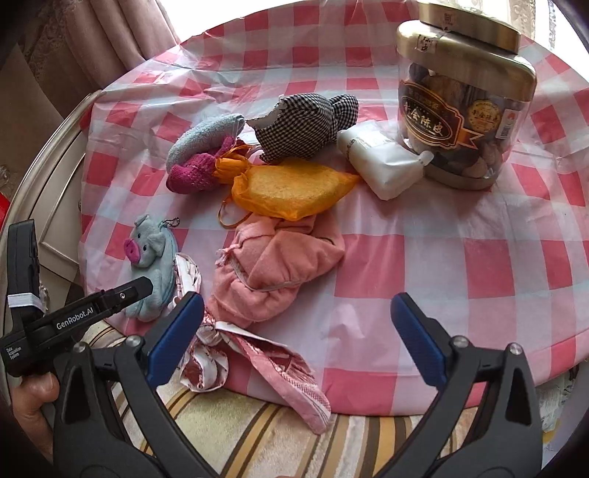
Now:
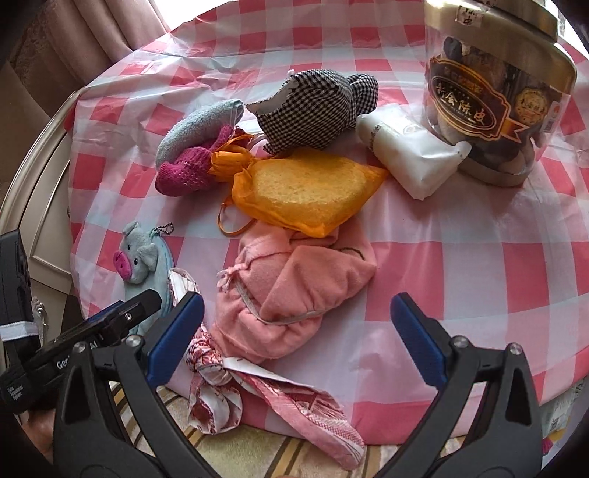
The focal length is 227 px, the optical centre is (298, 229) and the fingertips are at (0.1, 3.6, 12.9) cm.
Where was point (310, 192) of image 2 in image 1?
[292, 191]
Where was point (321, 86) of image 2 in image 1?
[305, 108]
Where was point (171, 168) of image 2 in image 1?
[181, 170]
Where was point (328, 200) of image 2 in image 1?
[304, 197]
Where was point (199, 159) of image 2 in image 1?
[205, 163]
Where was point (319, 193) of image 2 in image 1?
[298, 191]
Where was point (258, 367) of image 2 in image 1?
[244, 330]
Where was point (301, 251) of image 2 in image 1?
[283, 234]
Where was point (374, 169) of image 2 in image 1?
[349, 175]
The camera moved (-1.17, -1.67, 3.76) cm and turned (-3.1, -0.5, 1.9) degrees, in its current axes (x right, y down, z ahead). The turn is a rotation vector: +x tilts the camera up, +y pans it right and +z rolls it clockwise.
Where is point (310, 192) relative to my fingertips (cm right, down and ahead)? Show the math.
In image 1: (292, 191)
Lens distortion: small
Without the rotation = (292, 191) rotated by (3.1, 0.5, -1.9) degrees = (292, 178)
Shift in x = 292 − 310 = -18 px
Pixels from centre = 292 − 298 = -6 px
Depth = (focal length × move right − pixels from centre × move ahead) ÷ shift = (227 × (-1.17) − (-6) × 3.76) ÷ (-18) = (-265.59 − (-22.56)) ÷ (-18) = -243.03 ÷ (-18) = 13.5 cm
Right of the camera = (x − centre x) × depth ÷ focal length = (310 − 298) × 13.5 ÷ 227 = 0.7 cm
Down from the camera = (y − centre y) × depth ÷ focal length = (192 − 229) × 13.5 ÷ 227 = -2.2 cm
Offset = (right, down, depth) − fingertips = (0.7, -2.2, 13.5) − (0.1, 3.6, 12.9) = (0.6, -5.8, 0.6) cm
Between the fingers? no
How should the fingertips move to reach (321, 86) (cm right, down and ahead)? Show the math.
In image 1: (305, 108)
Lens distortion: too large to triangulate
Estimated depth ≈ 12.9 cm
Right of the camera ≈ 1.6 cm
Down from the camera ≈ -9.5 cm
Offset = (right, down, depth) − fingertips = (1.6, -9.5, 12.9) − (0.1, 3.6, 12.9) = (1.5, -13.1, 0.0) cm
Between the fingers? no
